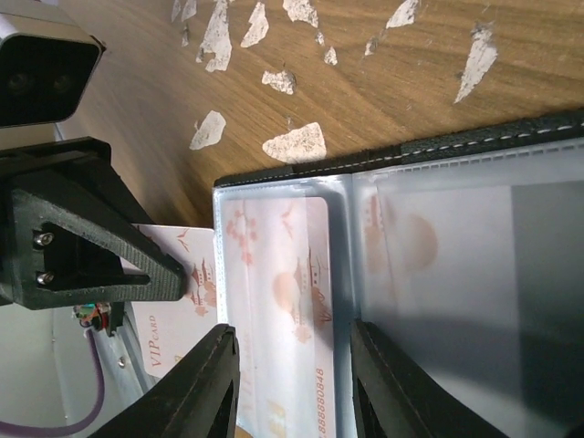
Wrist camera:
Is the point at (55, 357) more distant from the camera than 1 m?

No.

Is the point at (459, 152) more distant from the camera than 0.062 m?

Yes.

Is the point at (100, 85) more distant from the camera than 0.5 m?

No.

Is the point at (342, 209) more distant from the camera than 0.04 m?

Yes.

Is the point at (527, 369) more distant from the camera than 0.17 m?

No.

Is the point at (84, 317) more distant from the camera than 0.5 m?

No.

